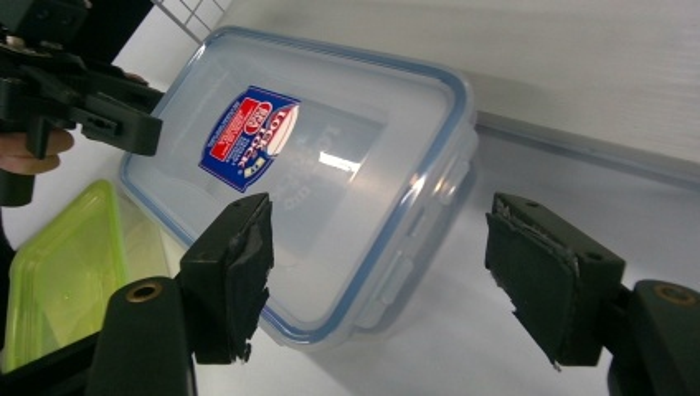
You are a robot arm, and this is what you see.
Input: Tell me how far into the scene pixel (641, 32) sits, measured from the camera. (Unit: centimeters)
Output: approx. 16.8 centimeters
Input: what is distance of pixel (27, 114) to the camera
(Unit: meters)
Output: approx. 0.191 meters
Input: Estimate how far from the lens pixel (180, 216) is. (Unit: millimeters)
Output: approx. 182 millimeters
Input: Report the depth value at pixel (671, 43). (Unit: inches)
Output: approx. 6.3 inches
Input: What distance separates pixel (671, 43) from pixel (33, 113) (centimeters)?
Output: approx. 31.7 centimeters
